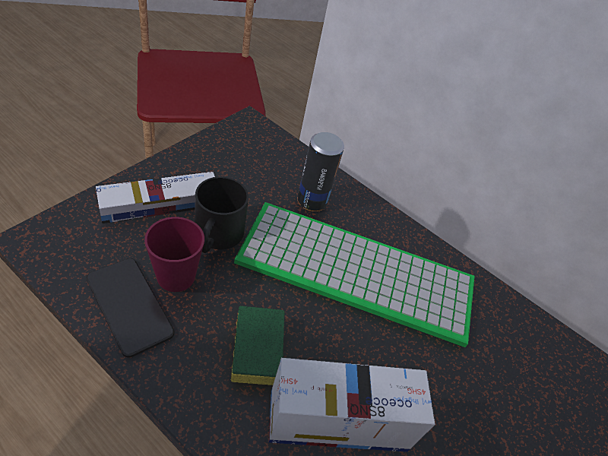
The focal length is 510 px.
Seen from the camera, the mug located at column 221, row 201 lies at a depth of 797 millimetres.
The sponge located at column 258, row 345 appears at a camera distance of 644 millimetres.
The point at column 102, row 305 is at a depth of 668 millimetres.
The photo places the keyboard located at column 360, row 273 at a depth of 766 millimetres.
Along the camera's viewing axis, the cup located at column 175, row 246 is 718 millimetres out.
The distance from the camera to the point at column 38, row 56 comes out to 2541 millimetres.
